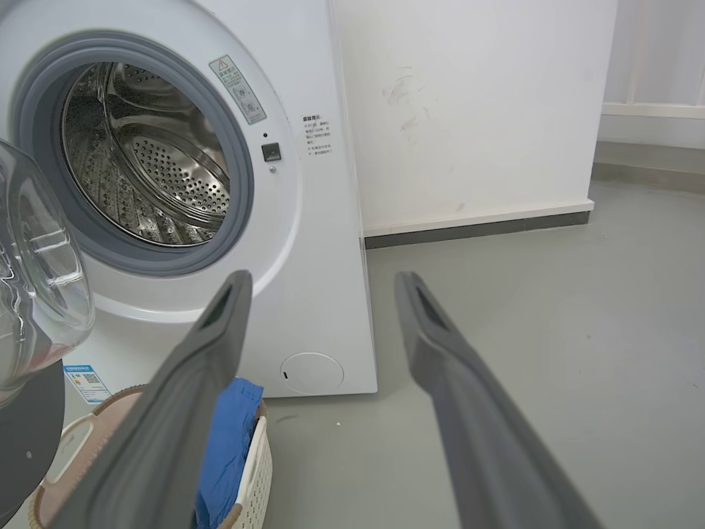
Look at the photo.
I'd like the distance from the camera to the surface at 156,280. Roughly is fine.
~0.57 metres
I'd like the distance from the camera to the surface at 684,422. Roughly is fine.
~0.60 metres
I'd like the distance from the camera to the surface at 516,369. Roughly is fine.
~0.73 metres
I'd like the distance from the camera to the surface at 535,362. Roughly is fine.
~0.74 metres
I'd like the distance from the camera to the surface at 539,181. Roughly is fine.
~1.09 metres
